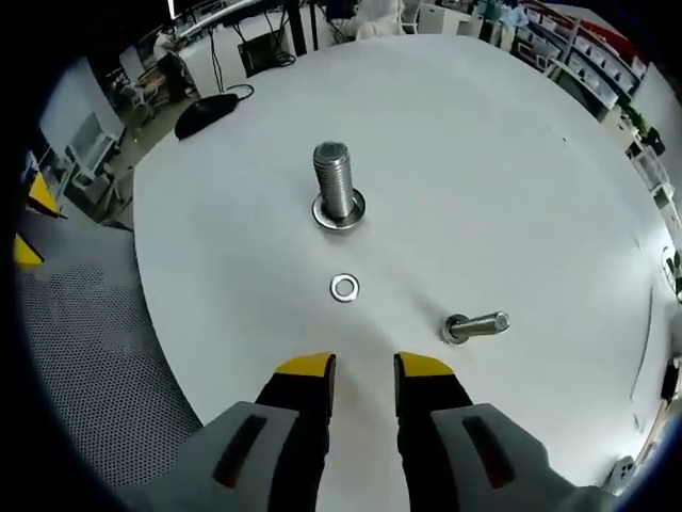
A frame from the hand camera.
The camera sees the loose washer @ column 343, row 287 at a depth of 14.8 centimeters.
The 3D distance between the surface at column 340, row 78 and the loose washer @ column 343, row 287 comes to 31.1 centimeters.
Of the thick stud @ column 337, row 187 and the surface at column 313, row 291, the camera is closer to the thick stud @ column 337, row 187.
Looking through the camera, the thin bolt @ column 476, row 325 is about 9.3 centimeters away.
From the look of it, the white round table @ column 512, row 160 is 19.2 centimeters from the camera.
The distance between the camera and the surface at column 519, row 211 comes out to 16.7 centimeters.
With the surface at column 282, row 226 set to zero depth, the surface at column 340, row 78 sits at 9.3 centimeters.
